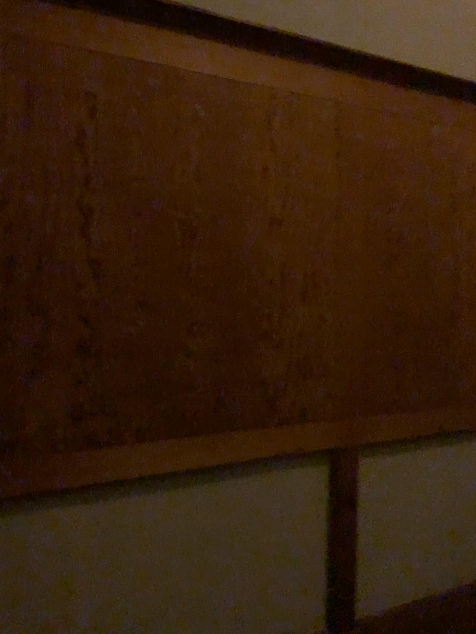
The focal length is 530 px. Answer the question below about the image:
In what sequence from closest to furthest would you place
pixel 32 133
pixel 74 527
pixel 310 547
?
pixel 32 133
pixel 74 527
pixel 310 547

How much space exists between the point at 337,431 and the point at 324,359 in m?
0.27

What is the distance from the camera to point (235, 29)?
166cm

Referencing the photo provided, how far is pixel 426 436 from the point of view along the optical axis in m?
2.17

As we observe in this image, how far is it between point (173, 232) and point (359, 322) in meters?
0.78

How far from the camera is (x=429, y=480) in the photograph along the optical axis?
2.21 metres

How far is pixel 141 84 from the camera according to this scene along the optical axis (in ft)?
5.03

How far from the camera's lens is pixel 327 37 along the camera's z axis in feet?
6.19

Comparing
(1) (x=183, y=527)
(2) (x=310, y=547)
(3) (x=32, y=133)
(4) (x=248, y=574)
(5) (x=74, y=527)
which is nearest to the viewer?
(3) (x=32, y=133)

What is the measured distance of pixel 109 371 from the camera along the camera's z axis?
1.52m

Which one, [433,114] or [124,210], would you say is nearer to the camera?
[124,210]

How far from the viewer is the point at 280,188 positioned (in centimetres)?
178

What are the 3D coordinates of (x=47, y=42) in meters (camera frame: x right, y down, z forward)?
(-0.50, -0.71, 1.41)

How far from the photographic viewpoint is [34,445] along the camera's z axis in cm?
143

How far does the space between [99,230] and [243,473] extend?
915mm

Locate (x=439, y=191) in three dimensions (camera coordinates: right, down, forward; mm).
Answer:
(806, -477, 2127)

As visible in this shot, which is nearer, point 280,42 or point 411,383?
point 280,42

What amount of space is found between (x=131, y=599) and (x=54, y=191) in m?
1.22

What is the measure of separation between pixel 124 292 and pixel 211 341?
0.32m

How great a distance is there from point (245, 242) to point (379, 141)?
69 cm

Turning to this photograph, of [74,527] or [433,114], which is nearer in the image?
[74,527]

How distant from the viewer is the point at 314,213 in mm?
1848

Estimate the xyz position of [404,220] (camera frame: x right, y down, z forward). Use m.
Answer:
(0.64, -0.34, 2.05)
